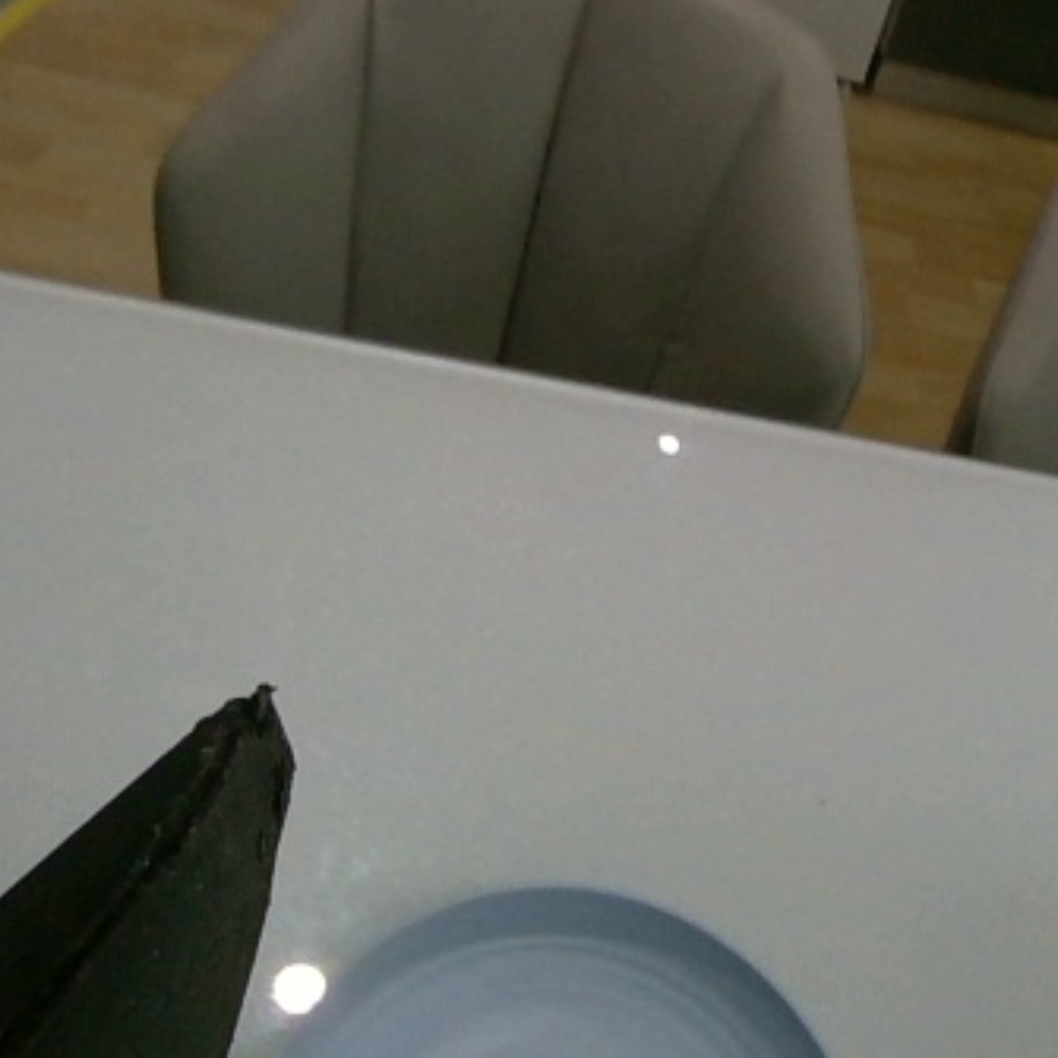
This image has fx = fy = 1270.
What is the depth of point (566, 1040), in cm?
43.1
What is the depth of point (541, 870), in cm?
48.5
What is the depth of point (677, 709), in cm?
56.7
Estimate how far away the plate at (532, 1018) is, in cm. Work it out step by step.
Actual span ≈ 16.5 cm
Opposite edges: (307, 1020), (800, 1020)
Span in pixels = 800 − 307 = 493 px
Distance = focal length × actual span / span in pixels = 1270 × 16.5 / 493 = 42.5 cm
